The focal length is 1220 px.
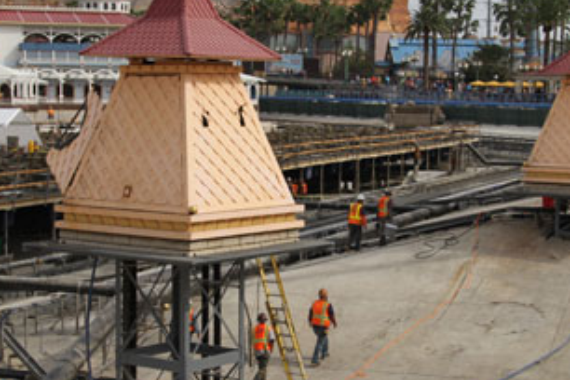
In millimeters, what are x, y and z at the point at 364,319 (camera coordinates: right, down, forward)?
(1708, 2795, 26377)

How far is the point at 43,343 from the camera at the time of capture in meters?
25.6

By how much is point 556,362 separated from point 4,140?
41050mm

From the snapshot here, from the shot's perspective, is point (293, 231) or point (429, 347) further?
point (429, 347)

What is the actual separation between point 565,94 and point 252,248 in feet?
53.2

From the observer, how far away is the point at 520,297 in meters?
27.4

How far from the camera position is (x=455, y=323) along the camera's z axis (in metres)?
25.9

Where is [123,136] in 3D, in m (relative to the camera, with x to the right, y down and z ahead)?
(-2.37, -0.78, 17.91)

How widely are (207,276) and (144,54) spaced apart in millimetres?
3665

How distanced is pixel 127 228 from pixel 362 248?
1745 cm

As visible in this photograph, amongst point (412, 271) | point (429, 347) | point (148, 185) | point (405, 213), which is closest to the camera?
point (148, 185)

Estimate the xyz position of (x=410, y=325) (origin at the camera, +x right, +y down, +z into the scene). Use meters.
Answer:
(2.66, 2.86, 25.90)

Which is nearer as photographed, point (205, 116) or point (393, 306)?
point (205, 116)

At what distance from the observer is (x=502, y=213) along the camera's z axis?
115 feet

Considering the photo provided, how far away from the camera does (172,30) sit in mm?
18047

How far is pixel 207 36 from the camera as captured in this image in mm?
18084

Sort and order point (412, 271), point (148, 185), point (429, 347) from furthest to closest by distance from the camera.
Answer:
point (412, 271) → point (429, 347) → point (148, 185)

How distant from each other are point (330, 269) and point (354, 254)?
7.54 feet

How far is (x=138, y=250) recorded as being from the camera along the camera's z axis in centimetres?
1712

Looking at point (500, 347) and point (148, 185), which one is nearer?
point (148, 185)

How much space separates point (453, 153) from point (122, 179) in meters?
57.7

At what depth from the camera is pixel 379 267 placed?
30.3 m

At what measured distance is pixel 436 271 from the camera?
29.4m
